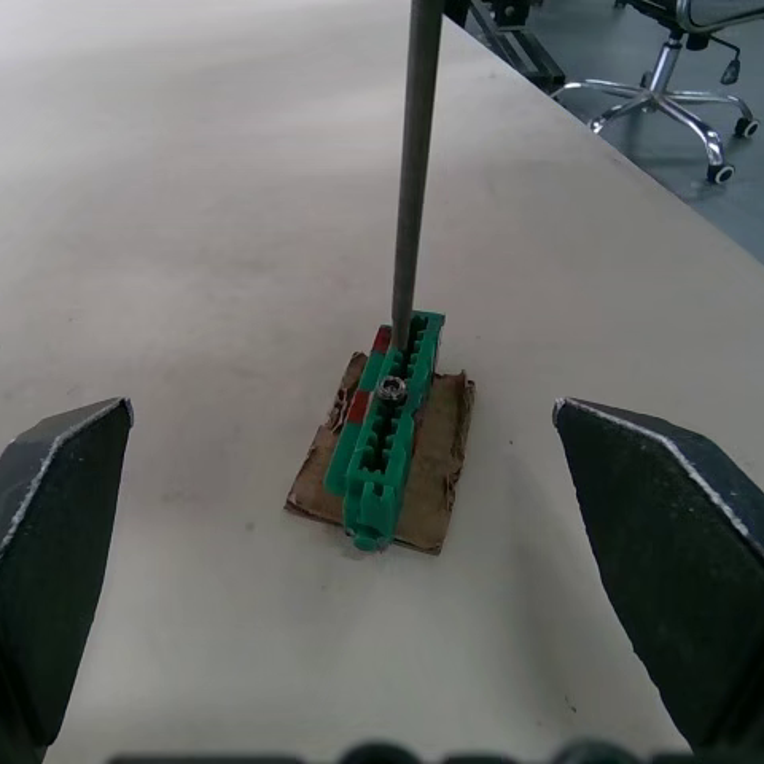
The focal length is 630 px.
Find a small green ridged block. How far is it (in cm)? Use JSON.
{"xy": [368, 470], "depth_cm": 10.1}
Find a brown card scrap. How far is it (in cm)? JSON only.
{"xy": [440, 457], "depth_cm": 11.2}
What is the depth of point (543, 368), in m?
0.130
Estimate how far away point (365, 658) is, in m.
0.092
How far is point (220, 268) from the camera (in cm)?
16.3
